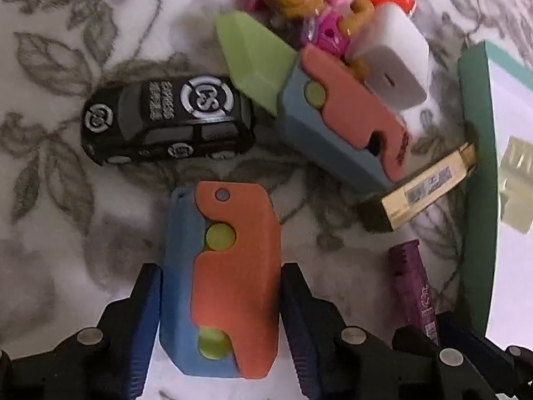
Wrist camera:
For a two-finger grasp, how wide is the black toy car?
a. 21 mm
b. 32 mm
b.

